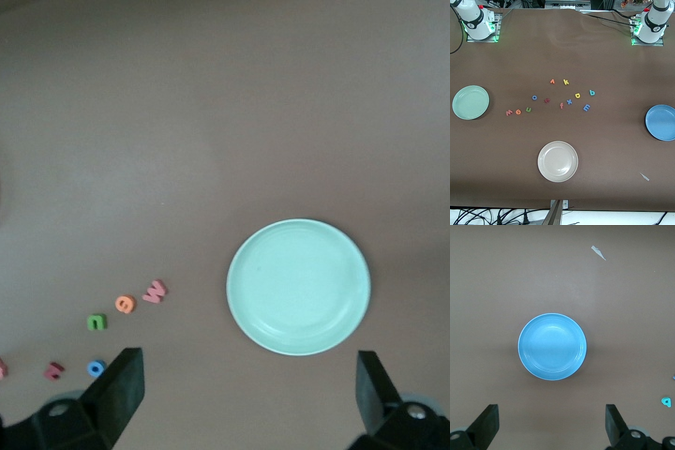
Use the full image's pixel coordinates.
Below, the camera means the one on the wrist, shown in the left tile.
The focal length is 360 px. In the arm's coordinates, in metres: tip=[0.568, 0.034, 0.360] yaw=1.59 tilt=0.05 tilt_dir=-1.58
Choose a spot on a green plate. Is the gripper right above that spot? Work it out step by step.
Green plate: pixel (298, 287)
Where the gripper would land: (279, 239)
Gap right in the image ≈ 0.027 m
Gap up in the image ≈ -0.071 m
Image right, in the arm's axes = (cos(yaw), sin(yaw)) = (cos(1.59), sin(1.59)) = (-0.019, 1.000)
Image up, in the arm's axes = (-sin(yaw), cos(yaw)) = (-1.000, -0.019)
Move = gap right × image right + gap up × image up = 0.027 × (-0.019, 1.000) + (-0.071) × (-1.000, -0.019) = (0.070, 0.028) m
New position = tip + move = (0.568, 0.034) + (0.070, 0.028) = (0.638, 0.062) m
Distance to move = √(0.070² + 0.028²) = 0.075 m
Lined up (within 0.02 m)? 0.075 ≥ 0.02, so no
